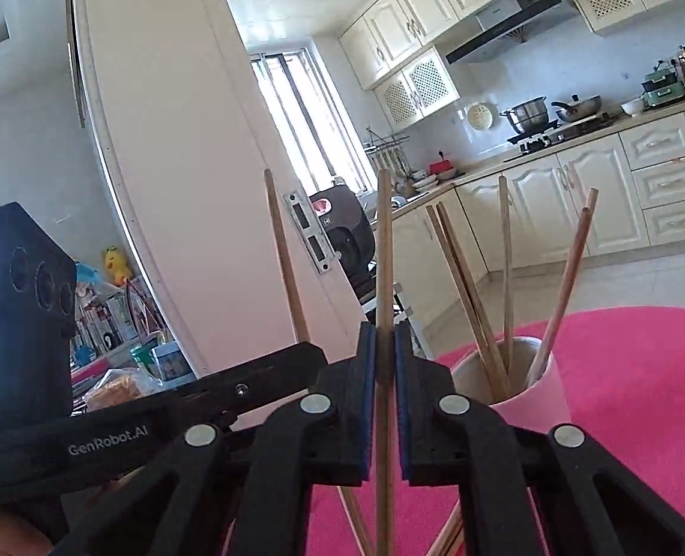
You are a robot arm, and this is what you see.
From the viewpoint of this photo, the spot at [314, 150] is 272.0 cm away.
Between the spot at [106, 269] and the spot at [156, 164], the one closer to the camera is the spot at [156, 164].
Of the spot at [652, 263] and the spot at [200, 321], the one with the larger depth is the spot at [652, 263].
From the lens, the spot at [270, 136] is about 57.2 cm away.
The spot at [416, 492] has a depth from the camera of 28.8 cm.
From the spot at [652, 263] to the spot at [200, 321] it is 211.9 cm.
